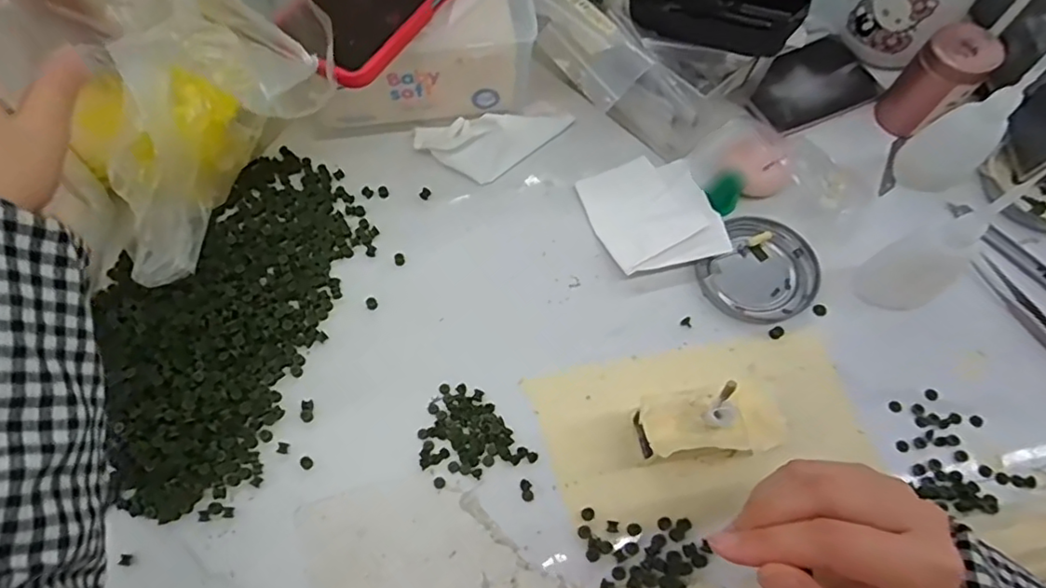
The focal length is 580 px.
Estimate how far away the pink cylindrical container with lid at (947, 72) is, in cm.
42.0
